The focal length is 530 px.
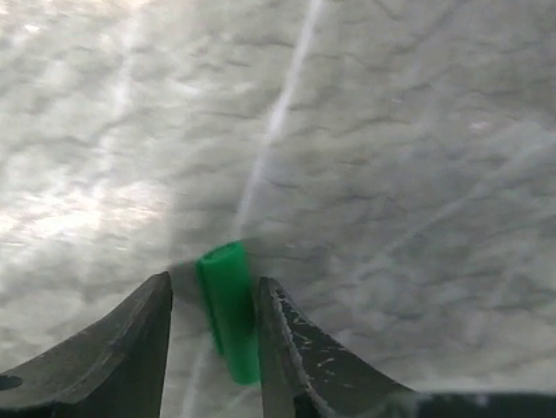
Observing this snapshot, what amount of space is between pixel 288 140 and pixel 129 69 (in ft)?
0.145

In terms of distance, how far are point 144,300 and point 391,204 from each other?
0.070 meters

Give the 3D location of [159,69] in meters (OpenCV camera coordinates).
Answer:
(-0.030, -0.035, 0.133)

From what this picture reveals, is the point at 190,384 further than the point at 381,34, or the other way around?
the point at 190,384

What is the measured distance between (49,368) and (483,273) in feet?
0.384

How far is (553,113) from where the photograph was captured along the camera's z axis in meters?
0.137

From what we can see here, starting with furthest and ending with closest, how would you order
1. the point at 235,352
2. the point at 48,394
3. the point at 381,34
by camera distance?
the point at 235,352, the point at 381,34, the point at 48,394

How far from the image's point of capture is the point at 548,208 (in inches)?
5.70

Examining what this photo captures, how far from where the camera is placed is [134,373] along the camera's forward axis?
3.49 inches

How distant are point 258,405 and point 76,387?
0.343 ft

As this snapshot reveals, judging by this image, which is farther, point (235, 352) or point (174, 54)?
point (235, 352)

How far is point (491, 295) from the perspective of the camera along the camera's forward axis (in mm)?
153

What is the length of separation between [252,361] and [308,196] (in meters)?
0.052

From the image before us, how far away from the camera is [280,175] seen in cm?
14.2

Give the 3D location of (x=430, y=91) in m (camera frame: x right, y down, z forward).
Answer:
(0.037, -0.029, 0.135)

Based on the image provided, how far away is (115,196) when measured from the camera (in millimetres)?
144

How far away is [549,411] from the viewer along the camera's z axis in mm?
34

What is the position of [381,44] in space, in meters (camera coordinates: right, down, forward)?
(0.025, -0.040, 0.132)

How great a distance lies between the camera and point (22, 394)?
0.065m

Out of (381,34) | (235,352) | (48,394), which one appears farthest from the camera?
(235,352)

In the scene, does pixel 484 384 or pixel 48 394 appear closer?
pixel 48 394

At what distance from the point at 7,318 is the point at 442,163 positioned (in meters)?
0.134

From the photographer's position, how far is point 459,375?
0.529ft
